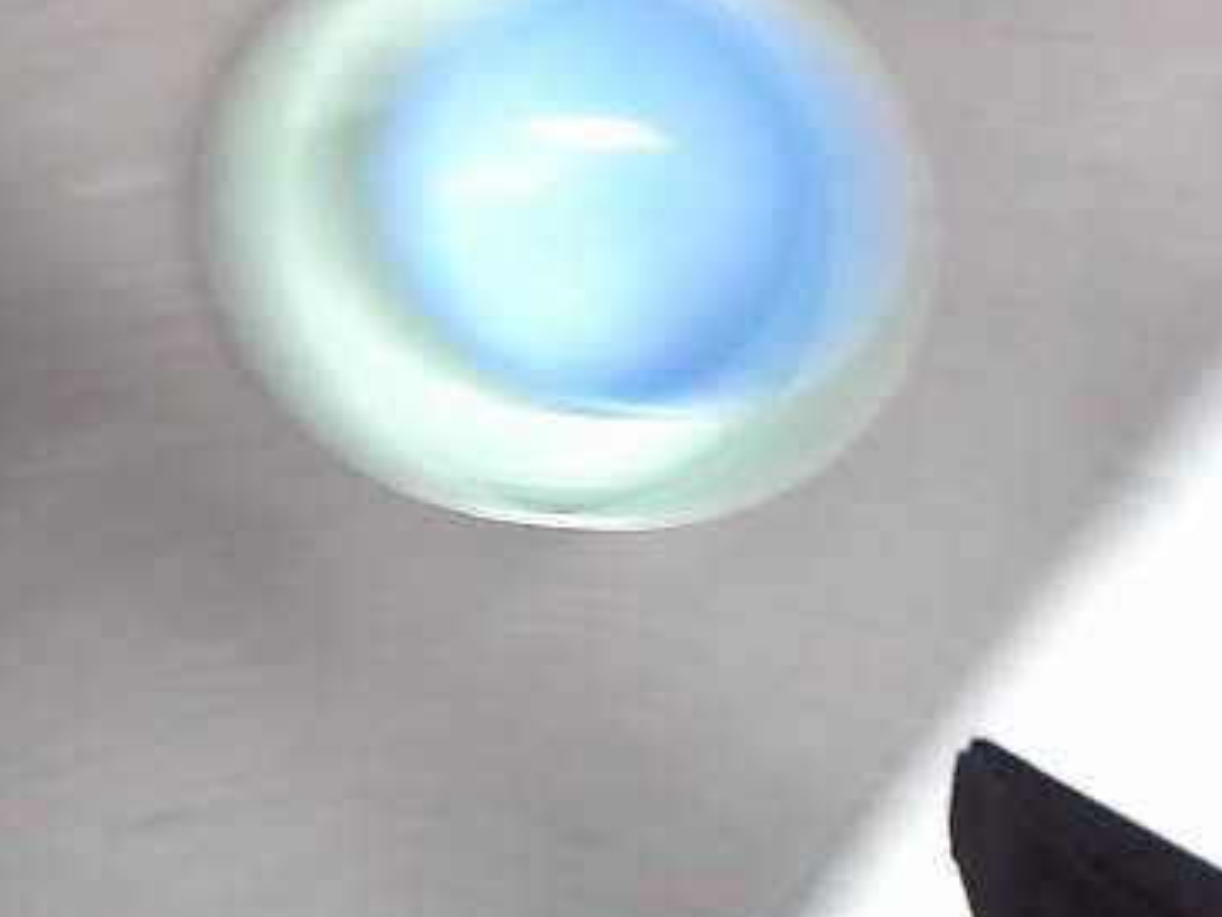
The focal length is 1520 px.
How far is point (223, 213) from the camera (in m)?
0.469
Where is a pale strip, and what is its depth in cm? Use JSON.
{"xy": [1109, 760], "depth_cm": 46.4}
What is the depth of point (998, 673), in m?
0.468
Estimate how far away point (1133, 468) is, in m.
0.495
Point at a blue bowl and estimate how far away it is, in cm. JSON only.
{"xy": [609, 196], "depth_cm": 48.7}
